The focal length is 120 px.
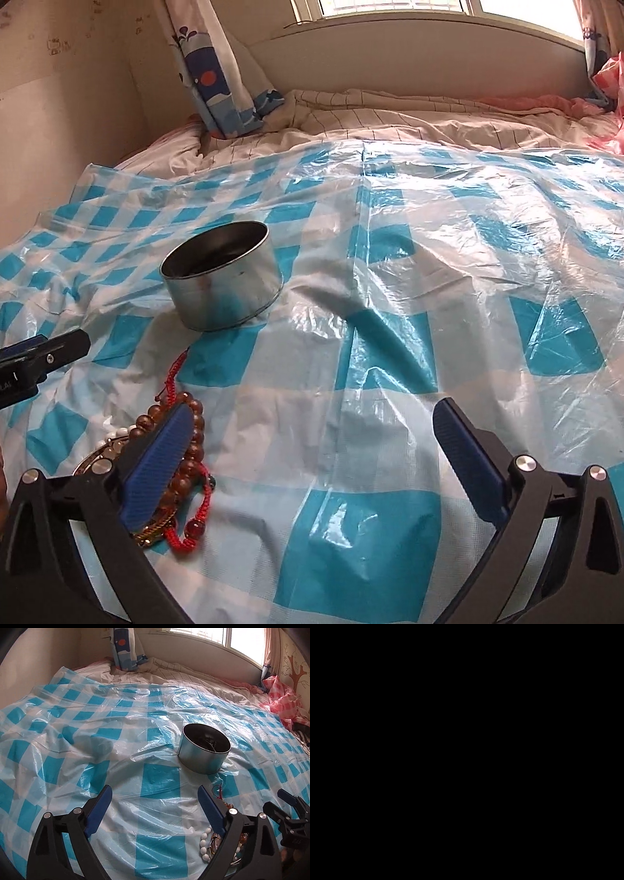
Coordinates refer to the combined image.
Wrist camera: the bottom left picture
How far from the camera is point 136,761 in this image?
178mm

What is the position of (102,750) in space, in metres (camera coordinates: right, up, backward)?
(-0.088, 0.007, -0.193)

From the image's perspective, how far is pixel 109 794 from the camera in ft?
0.340

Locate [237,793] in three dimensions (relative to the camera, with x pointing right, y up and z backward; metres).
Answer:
(0.144, -0.068, -0.161)

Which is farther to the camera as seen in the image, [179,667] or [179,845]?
[179,667]

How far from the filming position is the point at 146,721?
281 millimetres

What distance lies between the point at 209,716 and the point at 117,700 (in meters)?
0.337

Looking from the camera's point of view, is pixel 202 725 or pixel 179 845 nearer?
pixel 179 845

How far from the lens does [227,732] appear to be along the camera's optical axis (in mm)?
278

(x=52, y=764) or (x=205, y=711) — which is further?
(x=205, y=711)

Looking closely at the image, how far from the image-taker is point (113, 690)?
0.417 meters

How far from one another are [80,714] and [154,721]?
9.15 inches

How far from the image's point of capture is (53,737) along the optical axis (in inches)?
7.98

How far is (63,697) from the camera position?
31.4cm

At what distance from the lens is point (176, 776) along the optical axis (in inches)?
7.06

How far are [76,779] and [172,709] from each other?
33.5cm

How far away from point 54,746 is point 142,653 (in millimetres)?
935
